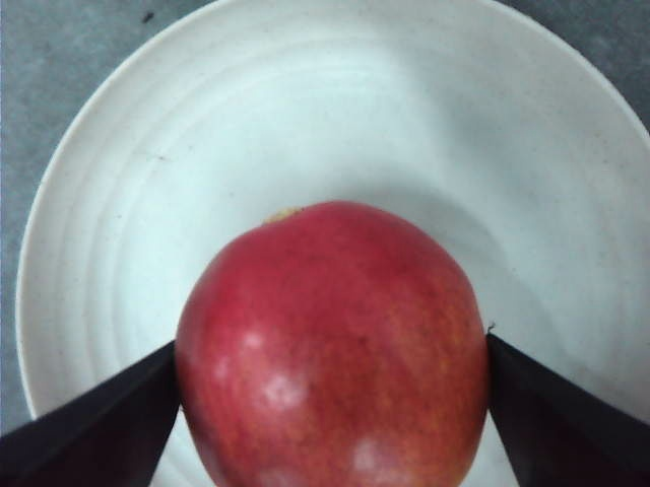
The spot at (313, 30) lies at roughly 5.6 in from the camera.
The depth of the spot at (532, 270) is 5.8 in.
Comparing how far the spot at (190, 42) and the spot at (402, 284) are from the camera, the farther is the spot at (190, 42).
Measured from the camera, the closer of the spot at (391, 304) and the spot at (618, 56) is the spot at (391, 304).
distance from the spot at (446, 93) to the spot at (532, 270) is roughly 2.5 in
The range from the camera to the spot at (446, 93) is 5.9 in.
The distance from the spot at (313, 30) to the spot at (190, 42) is 1.5 in.
